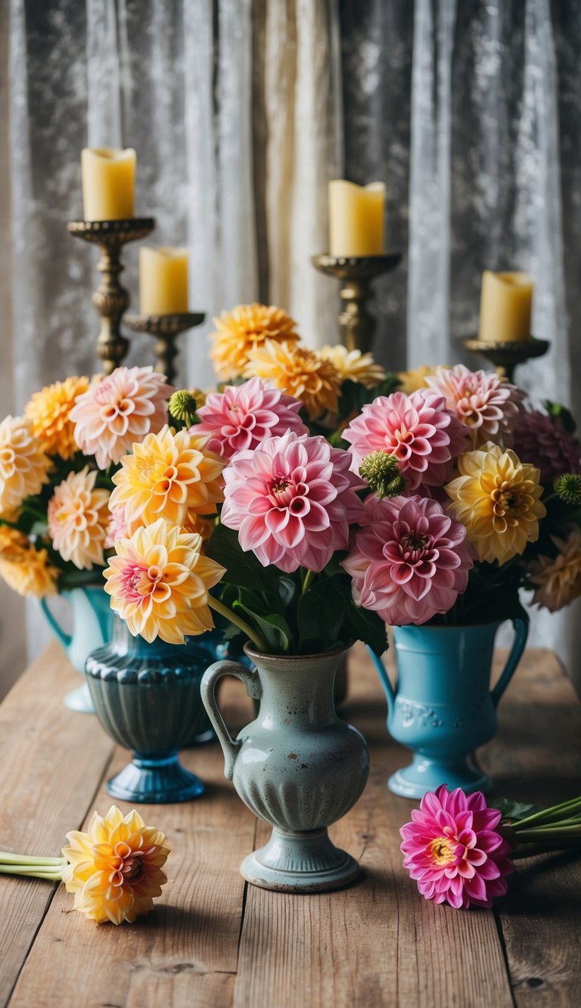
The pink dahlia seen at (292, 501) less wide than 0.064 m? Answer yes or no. no
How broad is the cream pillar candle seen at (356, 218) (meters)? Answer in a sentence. It measures about 0.06 m.
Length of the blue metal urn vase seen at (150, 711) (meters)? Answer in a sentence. It's 0.19 m long.
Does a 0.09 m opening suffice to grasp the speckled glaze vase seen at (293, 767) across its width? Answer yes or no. no
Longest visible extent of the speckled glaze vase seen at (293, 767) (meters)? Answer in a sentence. I make the speckled glaze vase seen at (293, 767) about 0.21 m.
